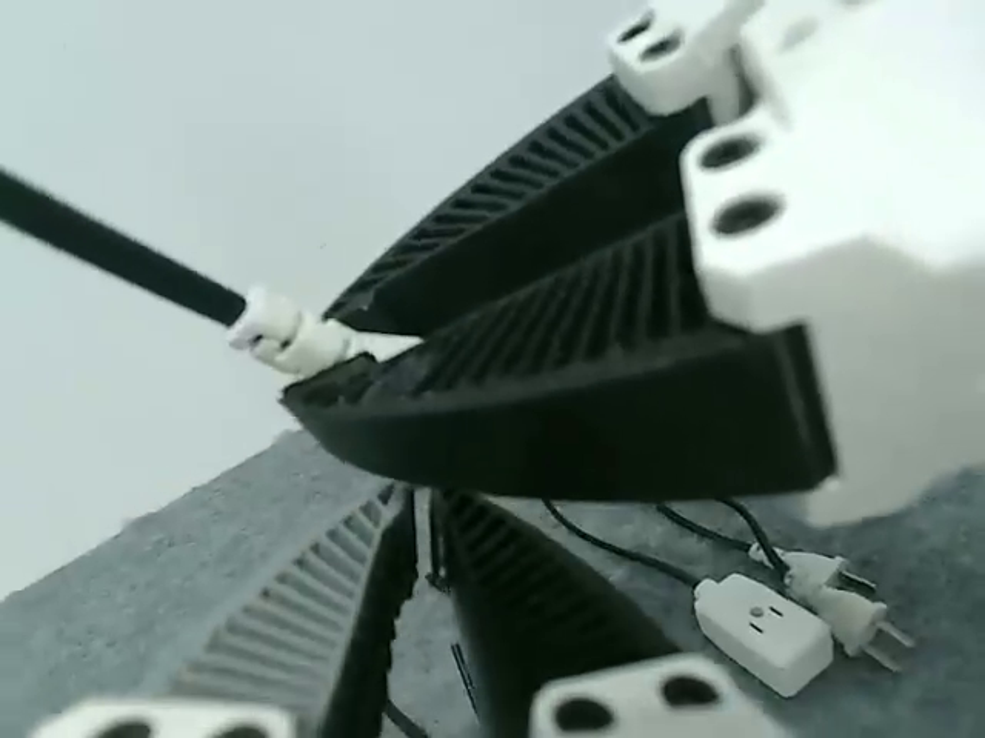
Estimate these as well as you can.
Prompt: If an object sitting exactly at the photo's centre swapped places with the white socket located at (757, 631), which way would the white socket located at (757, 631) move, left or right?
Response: left

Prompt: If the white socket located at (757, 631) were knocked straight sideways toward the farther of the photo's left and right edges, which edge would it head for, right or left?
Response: left

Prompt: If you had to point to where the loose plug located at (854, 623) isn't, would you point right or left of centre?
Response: left

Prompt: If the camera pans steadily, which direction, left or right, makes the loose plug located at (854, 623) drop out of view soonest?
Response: left

